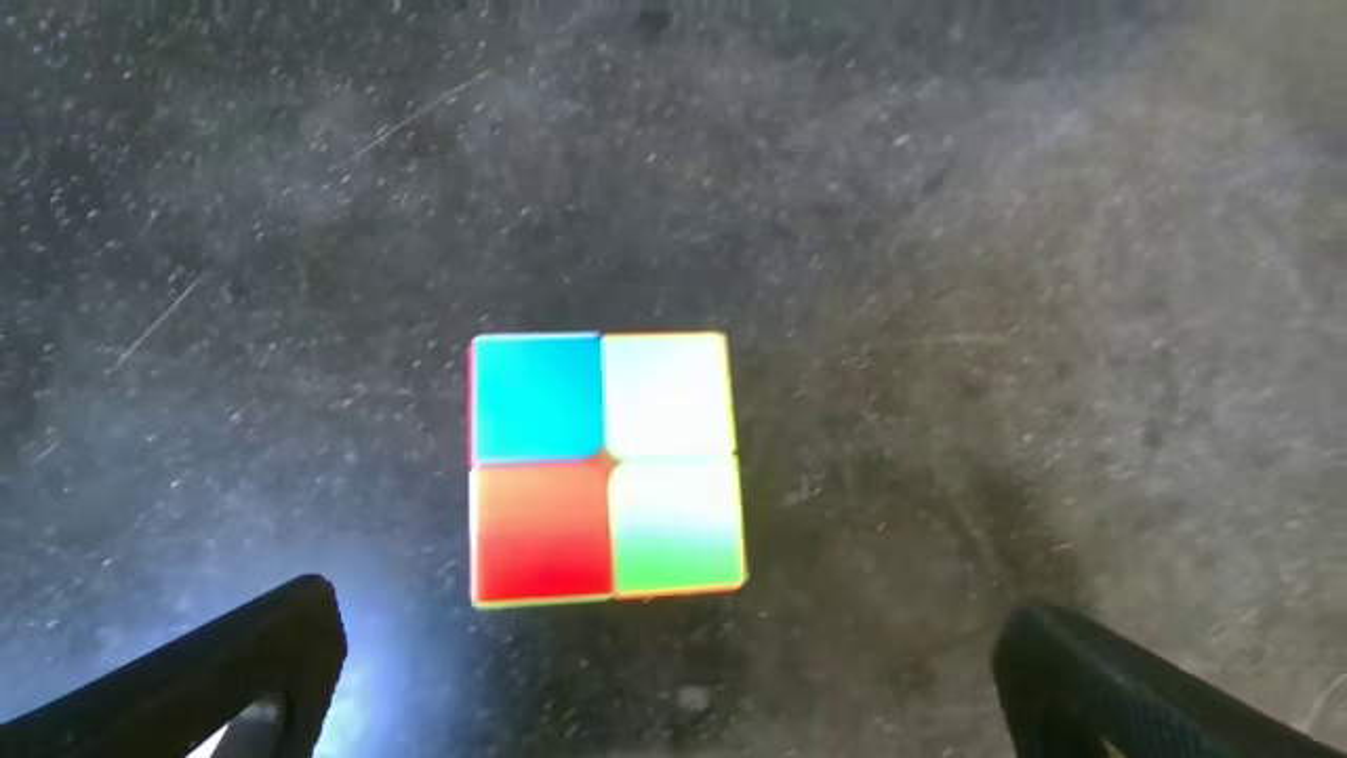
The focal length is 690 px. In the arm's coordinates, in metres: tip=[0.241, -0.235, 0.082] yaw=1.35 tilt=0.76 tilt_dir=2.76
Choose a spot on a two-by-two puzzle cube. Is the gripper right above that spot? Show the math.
Two-by-two puzzle cube: pixel (607, 468)
Going straight down, the gripper lands at: (650, 589)
Offset right in the picture ≈ -0.009 m
Offset up in the picture ≈ 0.022 m
Picture right, in the arm's axes = (cos(yaw), sin(yaw)) = (cos(1.35), sin(1.35)) = (0.219, 0.976)
Picture up, in the arm's axes = (-sin(yaw), cos(yaw)) = (-0.976, 0.219)
Move = offset right × picture right + offset up × picture up = -0.009 × (0.219, 0.976) + 0.022 × (-0.976, 0.219) = (-0.023, -0.004) m
Target = tip + move = (0.241, -0.235) + (-0.023, -0.004) = (0.218, -0.239) m
Distance to move = √((-0.023)² + (-0.004)²) = 0.023 m
Lined up (within 0.02 m)? 0.023 ≥ 0.02, so no
